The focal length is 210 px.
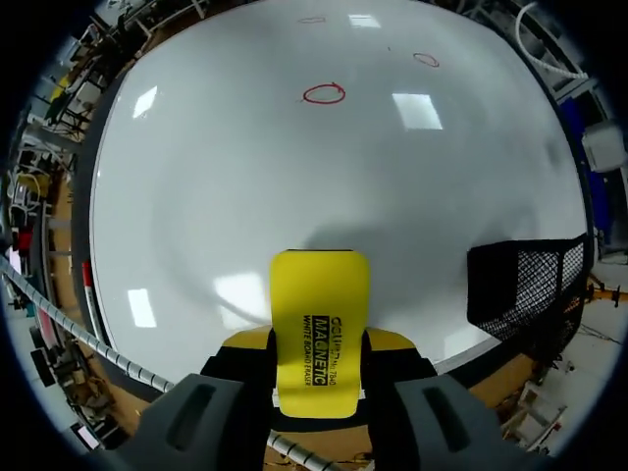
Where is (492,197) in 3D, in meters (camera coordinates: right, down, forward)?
(0.167, -0.041, 0.145)

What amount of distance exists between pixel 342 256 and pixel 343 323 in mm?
31

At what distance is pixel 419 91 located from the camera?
5.86 inches

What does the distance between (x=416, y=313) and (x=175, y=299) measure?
21.2 cm

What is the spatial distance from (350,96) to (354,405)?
0.230m

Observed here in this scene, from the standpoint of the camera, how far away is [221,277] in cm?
15.1

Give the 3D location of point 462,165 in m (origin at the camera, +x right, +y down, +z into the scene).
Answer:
(0.131, -0.068, 0.146)

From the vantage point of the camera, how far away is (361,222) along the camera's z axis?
148mm

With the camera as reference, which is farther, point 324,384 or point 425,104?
point 425,104

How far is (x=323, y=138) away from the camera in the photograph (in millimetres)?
151

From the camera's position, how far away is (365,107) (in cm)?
15.0

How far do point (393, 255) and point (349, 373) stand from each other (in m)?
0.090

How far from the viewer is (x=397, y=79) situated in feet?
0.492

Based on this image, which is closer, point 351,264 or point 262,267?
point 351,264

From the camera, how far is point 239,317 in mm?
150

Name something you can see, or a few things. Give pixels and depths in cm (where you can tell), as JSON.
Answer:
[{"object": "eraser", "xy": [319, 324], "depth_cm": 9.0}, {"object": "mesh holder", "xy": [525, 286]}]

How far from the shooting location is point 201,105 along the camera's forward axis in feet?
0.512
